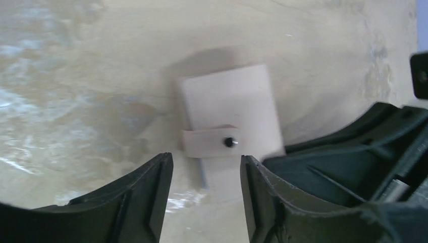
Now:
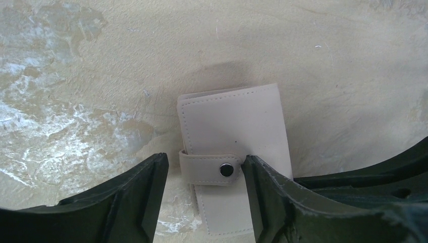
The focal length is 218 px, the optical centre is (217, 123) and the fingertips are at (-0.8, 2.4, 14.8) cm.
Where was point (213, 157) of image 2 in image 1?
[215, 131]
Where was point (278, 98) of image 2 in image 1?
[266, 76]
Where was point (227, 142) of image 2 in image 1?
[228, 115]
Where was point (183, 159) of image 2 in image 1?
[187, 136]
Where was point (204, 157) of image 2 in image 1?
[207, 131]
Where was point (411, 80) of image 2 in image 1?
[356, 65]
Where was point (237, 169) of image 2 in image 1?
[239, 140]
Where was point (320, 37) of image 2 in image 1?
[289, 27]
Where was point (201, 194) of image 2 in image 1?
[205, 167]
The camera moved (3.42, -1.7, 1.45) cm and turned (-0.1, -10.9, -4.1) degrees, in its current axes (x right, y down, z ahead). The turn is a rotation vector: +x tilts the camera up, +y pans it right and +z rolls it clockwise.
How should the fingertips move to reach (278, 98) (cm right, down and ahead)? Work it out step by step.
In image 1: (266, 76)
Lens distortion: small
Without the rotation = (266, 76) rotated by (0.1, 10.9, 4.1) degrees = (316, 78)
Disparity in x = 316 - 278 = 38 px
Pixels from centre = 316 - 217 = 99 px
Depth = (focal length * move right - pixels from centre * move ahead) / disparity = (218 * 3.42 - 99 * 1.45) / 38 = (745.56 - 143.55) / 38 = 602.01 / 38 = 15.8 cm
Right of the camera = (x - centre x) * depth / focal length = (278 - 217) * 15.8 / 218 = 4.4 cm
Down from the camera = (y - centre y) * depth / focal length = (98 - 123) * 15.8 / 218 = -1.8 cm
From the fingertips = (right, down, depth) - fingertips = (4.4, -1.8, 15.8) - (-0.8, 2.4, 14.8) = (5.2, -4.2, 1.0) cm
Between the fingers? no
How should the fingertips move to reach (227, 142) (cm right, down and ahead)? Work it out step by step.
In image 1: (228, 115)
Lens distortion: small
Without the rotation = (228, 115) rotated by (0.1, 10.9, 4.1) degrees = (271, 117)
Disparity in x = 271 - 227 = 44 px
Pixels from centre = 271 - 217 = 54 px
Depth = (focal length * move right - pixels from centre * move ahead) / disparity = (218 * 3.42 - 54 * 1.45) / 44 = (745.56 - 78.3) / 44 = 667.26 / 44 = 15.2 cm
Right of the camera = (x - centre x) * depth / focal length = (227 - 217) * 15.2 / 218 = 0.7 cm
Down from the camera = (y - centre y) * depth / focal length = (142 - 123) * 15.2 / 218 = 1.3 cm
From the fingertips = (right, down, depth) - fingertips = (0.7, 1.3, 15.2) - (-0.8, 2.4, 14.8) = (1.5, -1.1, 0.4) cm
Between the fingers? maybe
